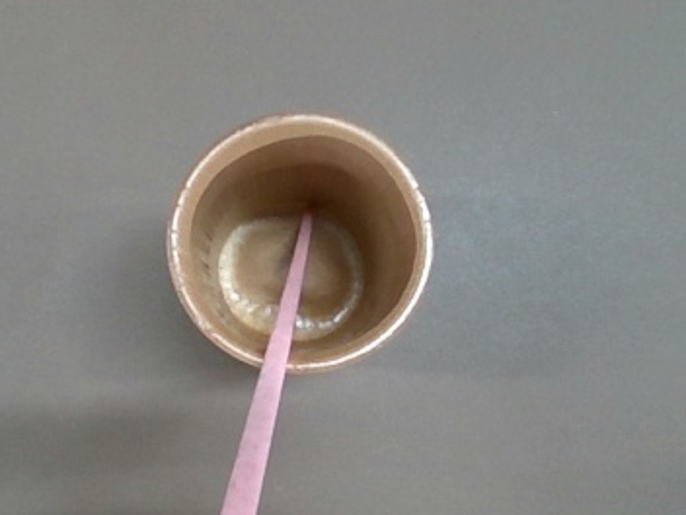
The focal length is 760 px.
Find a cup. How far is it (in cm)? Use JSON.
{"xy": [287, 164], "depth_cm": 27.6}
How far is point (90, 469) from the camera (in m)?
0.354
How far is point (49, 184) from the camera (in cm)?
36.0
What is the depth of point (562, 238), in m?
0.354
